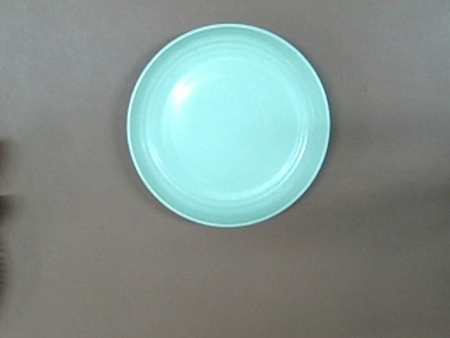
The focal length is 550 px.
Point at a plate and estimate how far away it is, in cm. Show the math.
Location: (227, 115)
Endpoints: (156, 197), (300, 53)
Apparent size = √((300 − 156)² + (197 − 53)²) = 204 px
Physical size ≈ 19.9 cm
Distance = focal length × physical size ÷ apparent size = 550 × 19.9 ÷ 204 = 53.7 cm
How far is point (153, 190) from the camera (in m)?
0.543
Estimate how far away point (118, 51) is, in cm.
54.5
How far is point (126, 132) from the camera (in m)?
0.558
